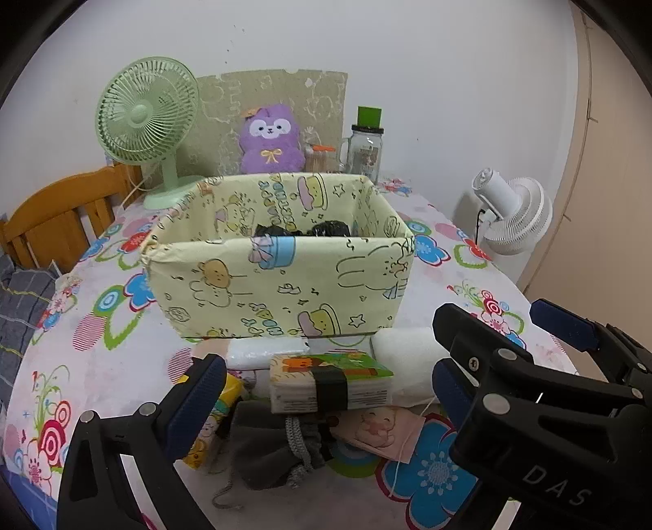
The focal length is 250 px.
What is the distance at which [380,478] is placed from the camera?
0.411 feet

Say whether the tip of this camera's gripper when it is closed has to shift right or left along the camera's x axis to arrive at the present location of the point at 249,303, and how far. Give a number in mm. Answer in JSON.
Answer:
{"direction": "left", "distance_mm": 56}

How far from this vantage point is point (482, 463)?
40 millimetres

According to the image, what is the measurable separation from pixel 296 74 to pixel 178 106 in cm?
31.1

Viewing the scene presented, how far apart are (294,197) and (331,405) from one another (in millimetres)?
221

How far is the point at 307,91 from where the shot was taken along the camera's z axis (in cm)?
47.8

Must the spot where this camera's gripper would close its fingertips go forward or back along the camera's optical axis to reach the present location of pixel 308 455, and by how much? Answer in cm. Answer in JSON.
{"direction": "back", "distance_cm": 2.2}

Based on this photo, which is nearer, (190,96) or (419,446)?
(419,446)

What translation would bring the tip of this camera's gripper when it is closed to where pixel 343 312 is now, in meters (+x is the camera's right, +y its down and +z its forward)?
(0.012, -0.013, 0.061)

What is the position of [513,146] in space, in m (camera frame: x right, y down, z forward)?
(0.686, -0.513, 0.636)

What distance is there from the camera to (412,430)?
5.69 inches

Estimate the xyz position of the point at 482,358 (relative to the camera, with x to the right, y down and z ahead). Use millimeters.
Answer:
(51, 24, 69)

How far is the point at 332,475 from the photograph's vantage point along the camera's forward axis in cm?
12.7

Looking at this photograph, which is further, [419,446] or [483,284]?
[483,284]

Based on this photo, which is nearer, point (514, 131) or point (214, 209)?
point (214, 209)

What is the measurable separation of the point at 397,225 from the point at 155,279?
179 mm

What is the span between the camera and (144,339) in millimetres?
190

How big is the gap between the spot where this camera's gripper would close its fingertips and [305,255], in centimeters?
5.8

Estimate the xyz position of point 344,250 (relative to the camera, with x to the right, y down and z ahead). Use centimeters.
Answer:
(1.0, -2.1, 15.2)

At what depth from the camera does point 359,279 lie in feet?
0.559

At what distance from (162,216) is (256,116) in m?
0.299

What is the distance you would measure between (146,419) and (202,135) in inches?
25.81

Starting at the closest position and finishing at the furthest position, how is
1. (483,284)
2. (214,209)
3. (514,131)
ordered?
(214,209)
(483,284)
(514,131)

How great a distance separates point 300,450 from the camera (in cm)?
10.9

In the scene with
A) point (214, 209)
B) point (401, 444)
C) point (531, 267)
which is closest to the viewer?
point (401, 444)

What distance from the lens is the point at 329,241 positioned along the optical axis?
5.87 inches

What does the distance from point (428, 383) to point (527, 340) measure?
0.553ft
